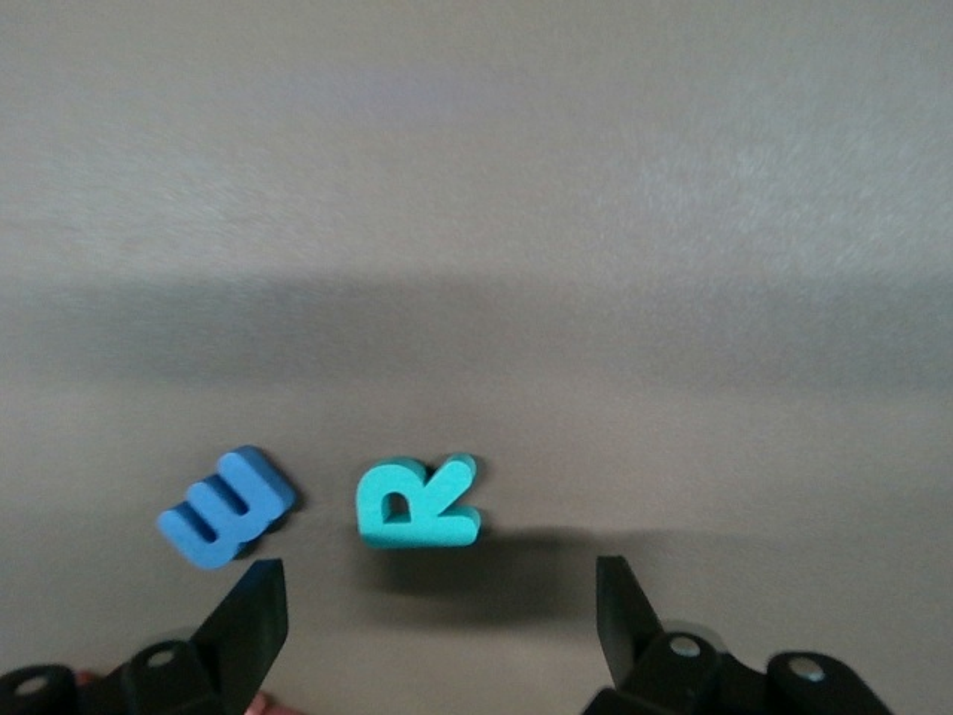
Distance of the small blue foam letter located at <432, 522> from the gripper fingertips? 1.4 centimetres in a straight line.
